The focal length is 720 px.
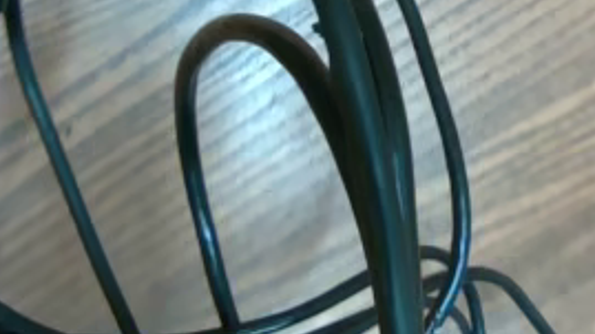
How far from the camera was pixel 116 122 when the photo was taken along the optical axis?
0.314 metres

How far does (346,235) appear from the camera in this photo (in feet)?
1.085

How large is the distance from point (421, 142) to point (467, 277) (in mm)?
69

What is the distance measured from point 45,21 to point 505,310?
24.3cm

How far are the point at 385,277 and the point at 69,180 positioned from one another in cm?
24.9

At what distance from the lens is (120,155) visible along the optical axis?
316mm

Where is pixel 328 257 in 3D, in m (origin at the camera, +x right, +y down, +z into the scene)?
(0.015, 0.041, 0.331)

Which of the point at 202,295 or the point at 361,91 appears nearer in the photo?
the point at 361,91

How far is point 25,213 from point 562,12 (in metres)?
0.258

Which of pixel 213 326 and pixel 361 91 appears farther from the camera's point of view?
pixel 213 326

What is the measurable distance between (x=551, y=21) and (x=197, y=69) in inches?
6.68

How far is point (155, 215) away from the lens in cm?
31.9

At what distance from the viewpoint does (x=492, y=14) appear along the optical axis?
13.05 inches

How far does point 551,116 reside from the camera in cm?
34.0

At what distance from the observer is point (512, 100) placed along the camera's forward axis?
13.25 inches

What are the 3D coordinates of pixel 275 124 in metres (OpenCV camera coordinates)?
(-0.009, -0.019, 0.323)

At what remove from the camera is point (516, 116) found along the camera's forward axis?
33.7 centimetres

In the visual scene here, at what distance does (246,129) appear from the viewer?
321mm

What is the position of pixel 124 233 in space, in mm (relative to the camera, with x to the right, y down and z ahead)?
(-70, 27, 318)

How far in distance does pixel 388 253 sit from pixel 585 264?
0.299m
